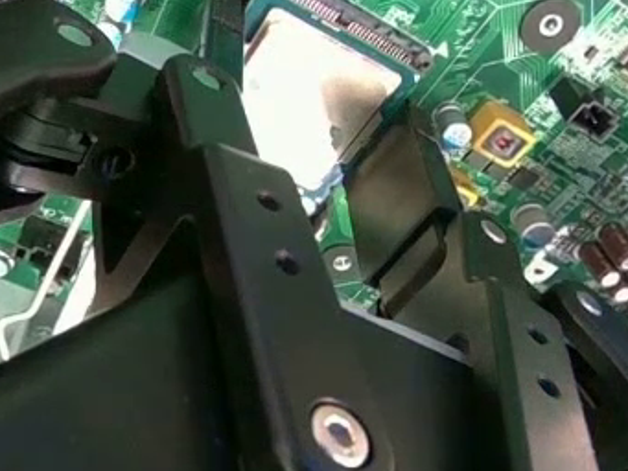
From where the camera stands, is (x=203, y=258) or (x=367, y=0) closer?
(x=203, y=258)

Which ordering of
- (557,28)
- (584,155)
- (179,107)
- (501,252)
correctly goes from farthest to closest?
(584,155), (557,28), (501,252), (179,107)

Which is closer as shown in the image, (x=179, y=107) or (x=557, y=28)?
(x=179, y=107)

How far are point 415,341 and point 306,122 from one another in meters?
0.069

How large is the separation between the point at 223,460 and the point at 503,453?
0.110ft

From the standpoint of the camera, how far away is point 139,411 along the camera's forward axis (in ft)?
0.218

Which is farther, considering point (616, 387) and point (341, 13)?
point (341, 13)

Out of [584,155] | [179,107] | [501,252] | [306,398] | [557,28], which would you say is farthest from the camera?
[584,155]

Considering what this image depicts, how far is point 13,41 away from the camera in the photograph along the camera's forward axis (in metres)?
0.095

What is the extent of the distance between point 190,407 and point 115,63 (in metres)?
0.060

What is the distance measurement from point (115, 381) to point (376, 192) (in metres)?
0.094

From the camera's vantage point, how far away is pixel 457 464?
0.085 meters

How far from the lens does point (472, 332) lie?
0.107 metres

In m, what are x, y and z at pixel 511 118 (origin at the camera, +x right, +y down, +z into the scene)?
(0.042, -0.025, 0.159)

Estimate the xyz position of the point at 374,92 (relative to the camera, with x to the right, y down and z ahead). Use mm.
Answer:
(12, -29, 152)

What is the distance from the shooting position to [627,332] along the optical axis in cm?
13.0

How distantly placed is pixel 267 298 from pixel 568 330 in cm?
6.7

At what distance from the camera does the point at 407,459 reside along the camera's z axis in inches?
3.17

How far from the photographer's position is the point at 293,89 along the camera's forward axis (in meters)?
0.149

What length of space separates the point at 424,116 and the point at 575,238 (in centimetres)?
6.0

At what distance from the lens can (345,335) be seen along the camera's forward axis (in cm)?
8.0

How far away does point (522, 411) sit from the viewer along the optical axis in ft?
0.289

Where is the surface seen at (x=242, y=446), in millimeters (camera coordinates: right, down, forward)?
(-7, 20, 68)
